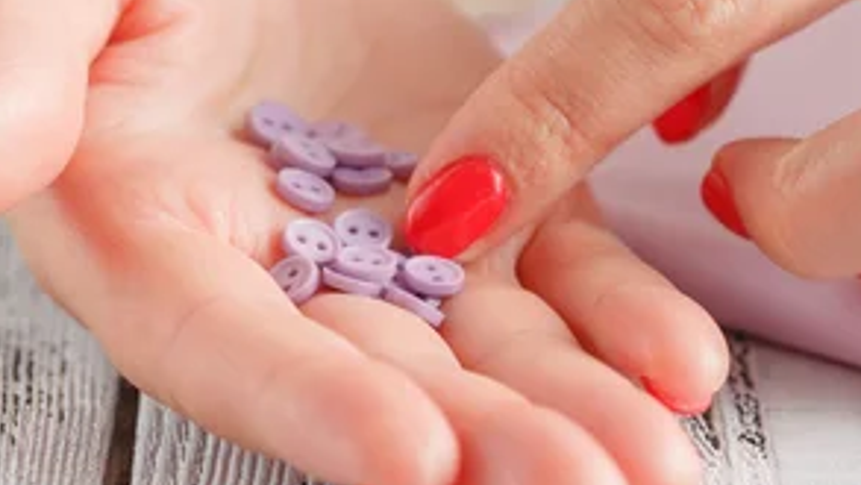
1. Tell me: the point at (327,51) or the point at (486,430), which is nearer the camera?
point at (486,430)
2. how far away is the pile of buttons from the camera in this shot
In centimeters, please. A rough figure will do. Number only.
34
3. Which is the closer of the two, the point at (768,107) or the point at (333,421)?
point at (333,421)
